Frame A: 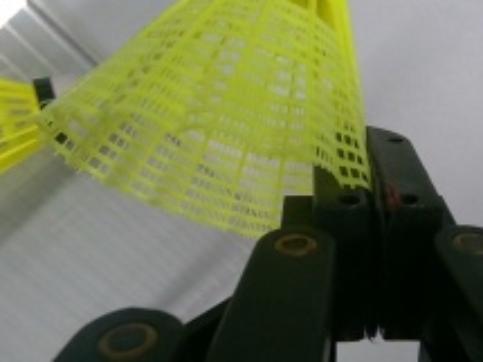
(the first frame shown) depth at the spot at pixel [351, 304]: 8.6cm.
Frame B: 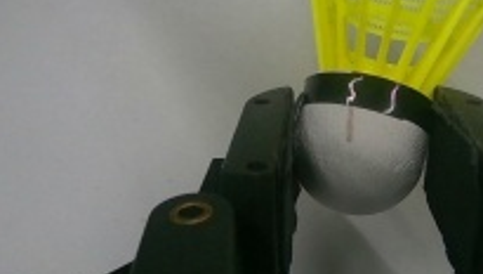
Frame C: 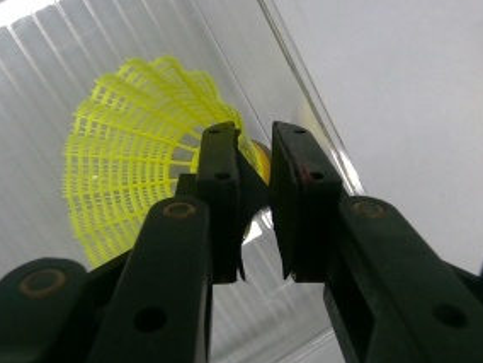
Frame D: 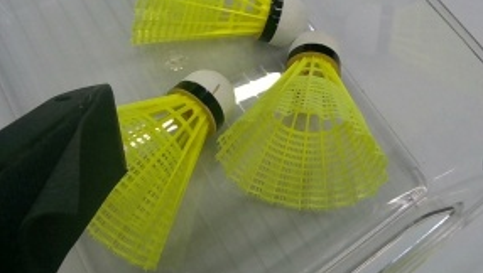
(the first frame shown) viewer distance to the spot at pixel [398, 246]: 8.1cm.
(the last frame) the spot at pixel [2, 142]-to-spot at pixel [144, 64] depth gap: 12.3cm.
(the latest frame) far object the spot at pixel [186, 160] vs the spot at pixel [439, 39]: The spot at pixel [439, 39].
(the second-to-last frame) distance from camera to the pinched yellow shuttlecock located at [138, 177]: 15.2cm.
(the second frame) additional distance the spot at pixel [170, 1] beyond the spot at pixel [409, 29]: 8.0cm.
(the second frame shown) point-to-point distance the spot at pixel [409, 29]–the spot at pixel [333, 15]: 1.4cm.
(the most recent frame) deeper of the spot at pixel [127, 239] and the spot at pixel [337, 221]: The spot at pixel [337, 221].
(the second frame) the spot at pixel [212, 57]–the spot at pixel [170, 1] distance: 2.8cm.
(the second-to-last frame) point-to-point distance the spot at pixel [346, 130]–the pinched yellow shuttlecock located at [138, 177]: 9.9cm.
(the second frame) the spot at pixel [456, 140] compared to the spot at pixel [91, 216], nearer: The spot at pixel [456, 140].
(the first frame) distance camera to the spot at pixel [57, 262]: 22.8cm.
